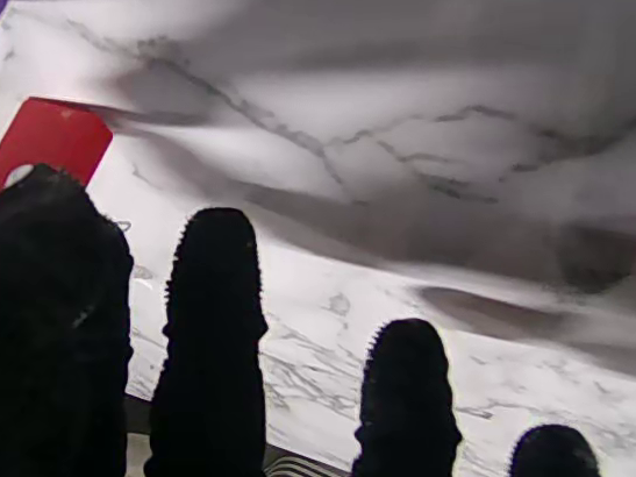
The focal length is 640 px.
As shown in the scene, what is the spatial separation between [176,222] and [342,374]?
0.350 ft

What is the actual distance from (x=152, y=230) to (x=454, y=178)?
0.297 feet

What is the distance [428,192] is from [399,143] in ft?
0.044

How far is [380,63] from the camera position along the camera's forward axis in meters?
0.086

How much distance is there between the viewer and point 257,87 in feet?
0.321

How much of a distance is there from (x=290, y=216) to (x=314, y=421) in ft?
0.794

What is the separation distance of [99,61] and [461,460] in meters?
0.266

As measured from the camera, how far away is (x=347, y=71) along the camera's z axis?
8.9 cm

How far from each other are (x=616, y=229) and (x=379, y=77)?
0.044 metres

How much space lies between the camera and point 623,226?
0.104 m

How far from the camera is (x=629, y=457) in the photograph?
8.46 inches

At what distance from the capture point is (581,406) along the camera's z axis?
7.30 inches

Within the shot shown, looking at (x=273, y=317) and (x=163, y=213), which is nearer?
(x=163, y=213)

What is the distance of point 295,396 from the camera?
0.995ft

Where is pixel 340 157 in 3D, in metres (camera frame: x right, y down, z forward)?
(0.003, -0.013, 0.108)

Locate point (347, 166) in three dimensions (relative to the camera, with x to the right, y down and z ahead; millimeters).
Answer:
(4, -12, 111)

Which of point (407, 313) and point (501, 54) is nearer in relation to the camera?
point (501, 54)

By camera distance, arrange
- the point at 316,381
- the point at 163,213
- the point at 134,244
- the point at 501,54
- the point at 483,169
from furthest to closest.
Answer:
the point at 316,381 > the point at 134,244 > the point at 163,213 > the point at 483,169 > the point at 501,54

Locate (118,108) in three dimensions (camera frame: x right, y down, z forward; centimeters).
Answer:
(-3.7, -2.4, 11.4)

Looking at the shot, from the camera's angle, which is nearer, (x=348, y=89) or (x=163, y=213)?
(x=348, y=89)

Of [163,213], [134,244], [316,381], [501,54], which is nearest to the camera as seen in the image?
[501,54]

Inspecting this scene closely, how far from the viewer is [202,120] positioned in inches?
4.35

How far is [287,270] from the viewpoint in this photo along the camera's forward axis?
16.2 centimetres
